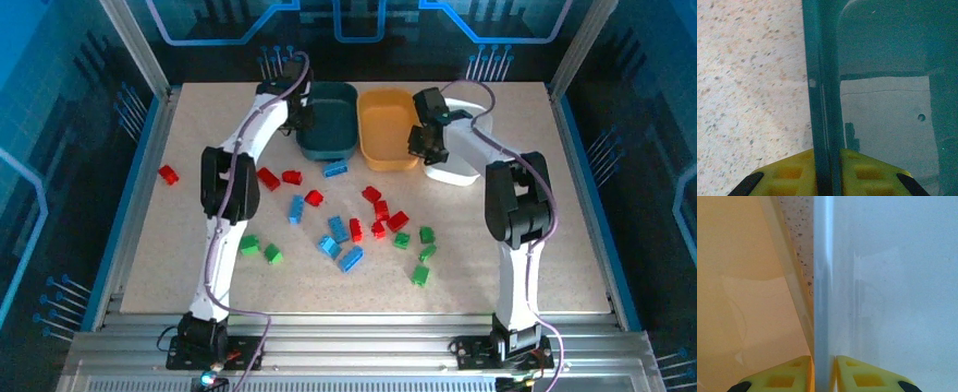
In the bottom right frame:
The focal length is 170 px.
Q: Report fingertip-to-white tub at (822,282) range. Use a full sentence.
A: The distance separating the white tub at (822,282) from the fingertips is 1.8 in.
